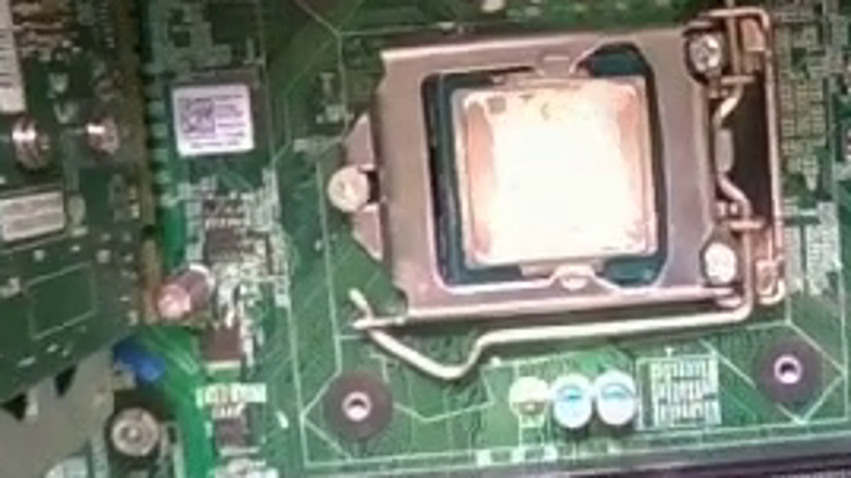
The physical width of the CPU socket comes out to 2 inches.
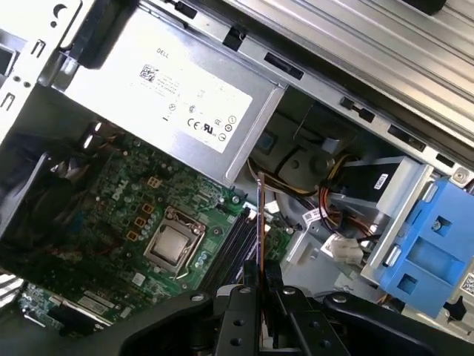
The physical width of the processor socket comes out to 2 inches.
